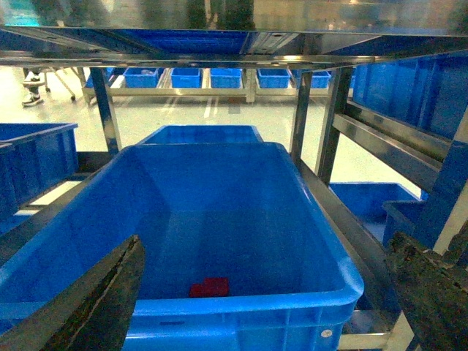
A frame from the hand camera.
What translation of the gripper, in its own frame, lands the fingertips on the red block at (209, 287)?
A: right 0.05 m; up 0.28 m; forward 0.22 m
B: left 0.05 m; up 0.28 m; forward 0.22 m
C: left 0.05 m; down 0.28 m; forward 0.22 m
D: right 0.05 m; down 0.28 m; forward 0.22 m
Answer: C: left 0.05 m; down 0.28 m; forward 0.22 m
